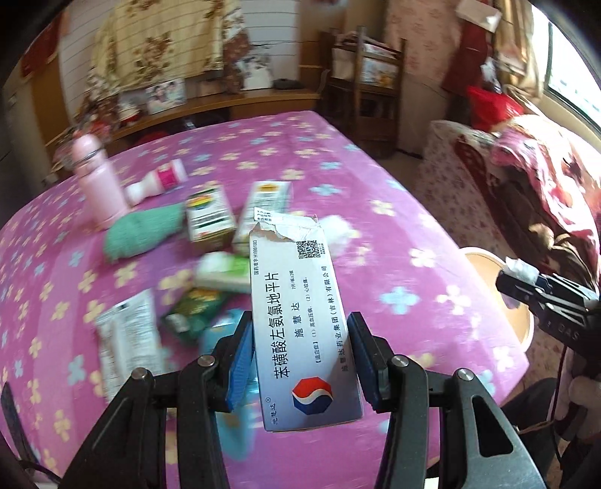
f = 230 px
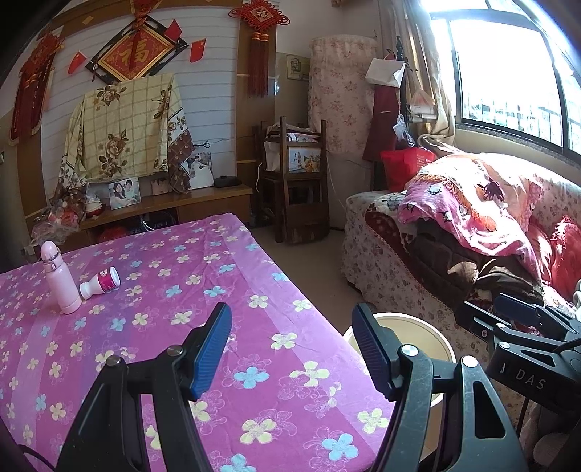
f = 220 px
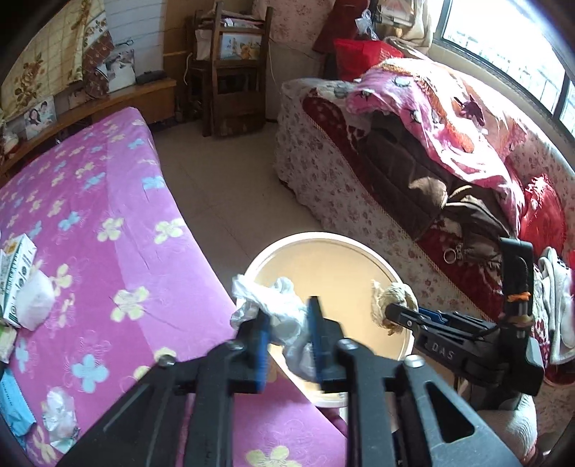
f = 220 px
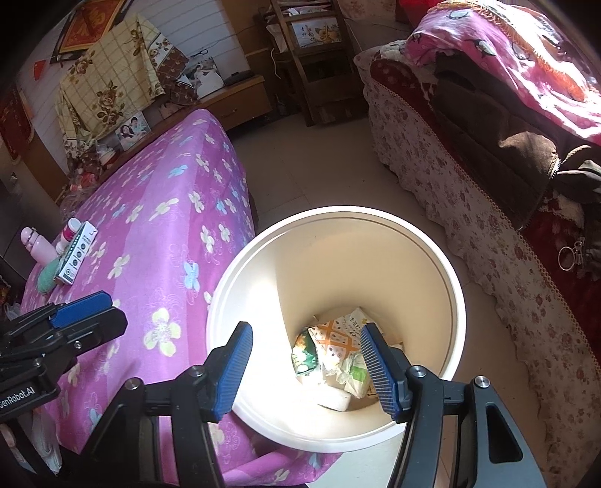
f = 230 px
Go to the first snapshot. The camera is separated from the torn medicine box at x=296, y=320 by 11 cm.
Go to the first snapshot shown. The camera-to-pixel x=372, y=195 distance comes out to 36 cm.
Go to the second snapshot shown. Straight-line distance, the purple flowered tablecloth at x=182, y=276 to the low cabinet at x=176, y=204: 107 cm.
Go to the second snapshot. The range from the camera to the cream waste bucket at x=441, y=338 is 39 cm.
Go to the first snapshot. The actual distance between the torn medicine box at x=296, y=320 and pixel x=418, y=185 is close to 111 cm.
